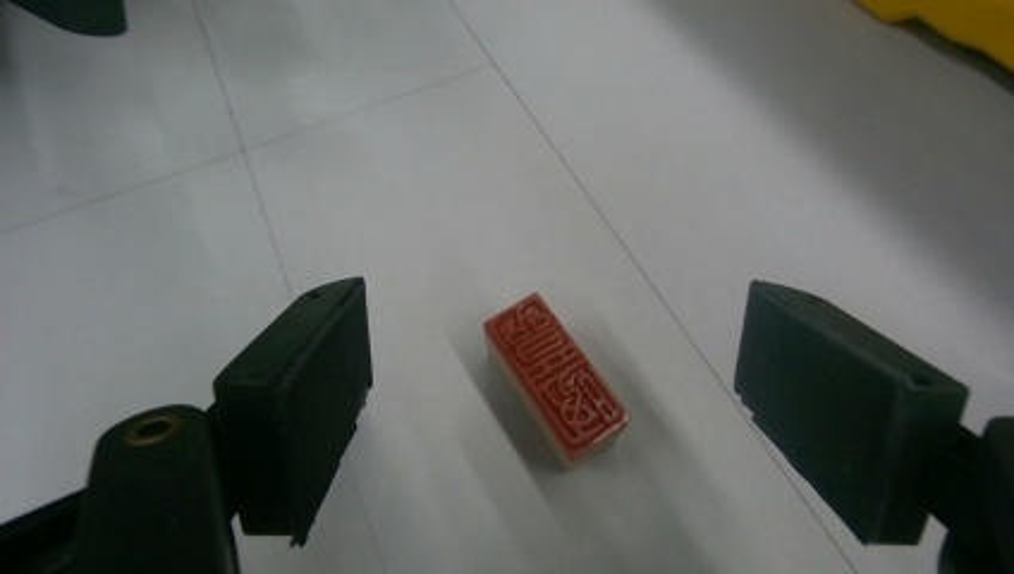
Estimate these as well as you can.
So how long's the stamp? approx. 0.035 m
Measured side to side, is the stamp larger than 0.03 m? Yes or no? no
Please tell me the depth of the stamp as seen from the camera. approx. 0.111 m
